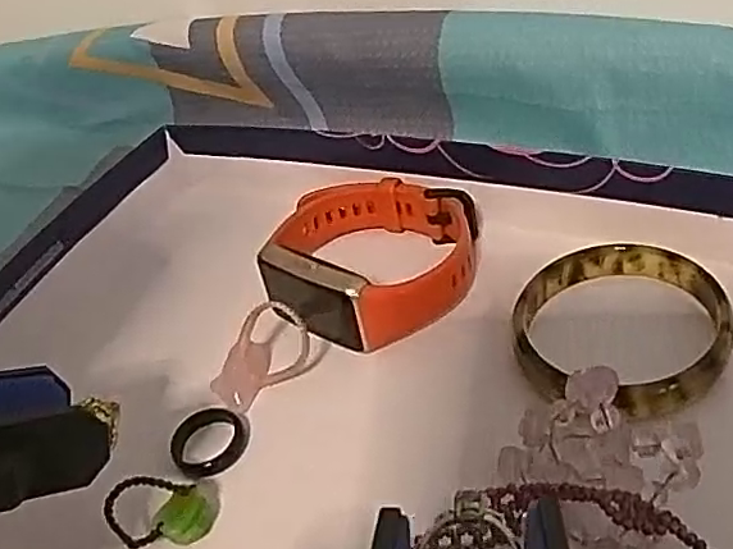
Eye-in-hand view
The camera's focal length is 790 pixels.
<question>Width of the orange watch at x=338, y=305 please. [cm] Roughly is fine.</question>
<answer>6</answer>
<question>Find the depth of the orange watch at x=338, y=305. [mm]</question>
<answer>218</answer>
